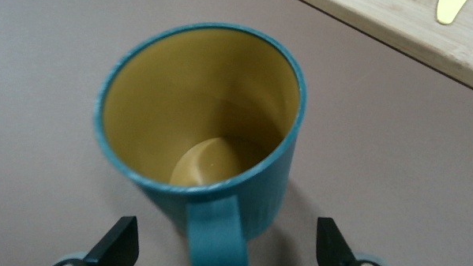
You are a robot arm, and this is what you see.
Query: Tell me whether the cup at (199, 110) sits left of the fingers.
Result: yep
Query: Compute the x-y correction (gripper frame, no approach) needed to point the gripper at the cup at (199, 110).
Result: left: 0.018 meters and up: 0.066 meters
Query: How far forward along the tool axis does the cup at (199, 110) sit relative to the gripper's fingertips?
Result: ~0.028 meters
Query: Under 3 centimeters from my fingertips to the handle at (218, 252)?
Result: nope
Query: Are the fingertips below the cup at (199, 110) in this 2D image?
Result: yep
